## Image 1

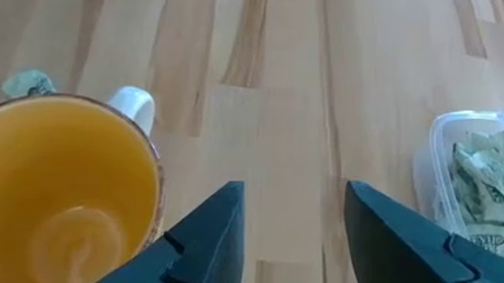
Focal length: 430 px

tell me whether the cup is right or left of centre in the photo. left
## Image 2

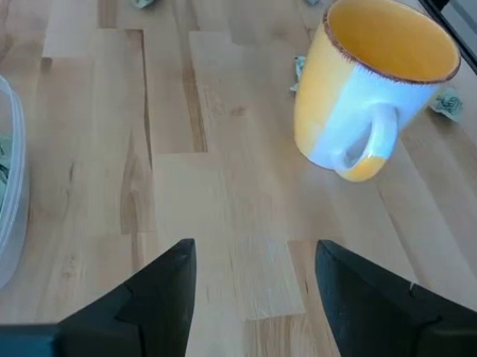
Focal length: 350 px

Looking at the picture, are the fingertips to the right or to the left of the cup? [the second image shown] left
